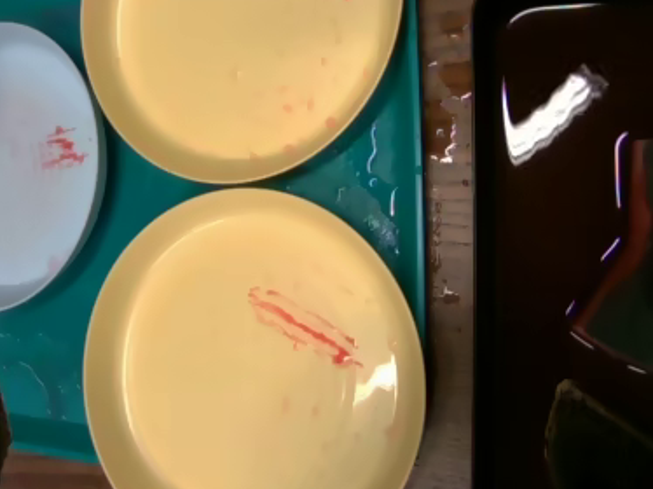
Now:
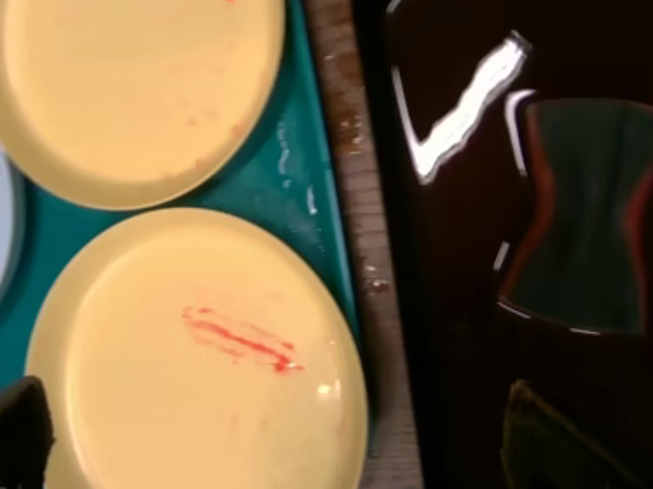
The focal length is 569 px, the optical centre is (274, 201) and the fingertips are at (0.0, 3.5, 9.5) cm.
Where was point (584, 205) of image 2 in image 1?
out of view
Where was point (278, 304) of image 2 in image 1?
[346, 298]
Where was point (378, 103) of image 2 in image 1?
[482, 114]
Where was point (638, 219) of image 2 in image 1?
out of view
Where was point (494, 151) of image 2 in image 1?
[594, 178]
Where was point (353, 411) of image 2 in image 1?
[408, 413]
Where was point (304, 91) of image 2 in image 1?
[407, 93]
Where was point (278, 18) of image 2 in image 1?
[393, 18]
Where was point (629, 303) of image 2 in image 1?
out of view
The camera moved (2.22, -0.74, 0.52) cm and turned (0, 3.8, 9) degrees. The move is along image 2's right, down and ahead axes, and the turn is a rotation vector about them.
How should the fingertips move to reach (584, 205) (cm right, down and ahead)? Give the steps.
Match in image 1: out of view, so can't triangulate
Estimated depth ≈ 22.2 cm
Right of the camera = (x - centre x) * depth / focal length = (584 - 274) * 22.2 / 569 = 12.1 cm
Down from the camera = (y - centre y) * depth / focal length = (205 - 201) * 22.2 / 569 = 0.2 cm
From the fingertips = (right, down, depth) - fingertips = (12.1, 0.2, 22.2) - (0.0, 3.5, 9.5) = (12.1, -3.3, 12.7) cm
If I closed now, would that point be between the fingertips? no
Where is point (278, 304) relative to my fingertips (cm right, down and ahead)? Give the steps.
Match in image 1: (346, 298)
Lens distortion: small
Corrected for the turn = (346, 298) rotated by (0, -3.8, -9) degrees = (322, 288)
Parallax in x = 322 - 278 = 44 px
Pixels from centre = 322 - 274 = 48 px
Depth = (focal length * move right - pixels from centre * move ahead) / parallax = (569 * 2.22 - 48 * 0.52) / 44 = (1263.18 - 24.96) / 44 = 1238.22 / 44 = 28.1 cm
Right of the camera = (x - centre x) * depth / focal length = (278 - 274) * 28.1 / 569 = 0.2 cm
Down from the camera = (y - centre y) * depth / focal length = (304 - 201) * 28.1 / 569 = 5.1 cm
From the fingertips = (right, down, depth) - fingertips = (0.2, 5.1, 28.1) - (0.0, 3.5, 9.5) = (0.2, 1.6, 18.6) cm
If I closed now, would that point be between the fingertips? no
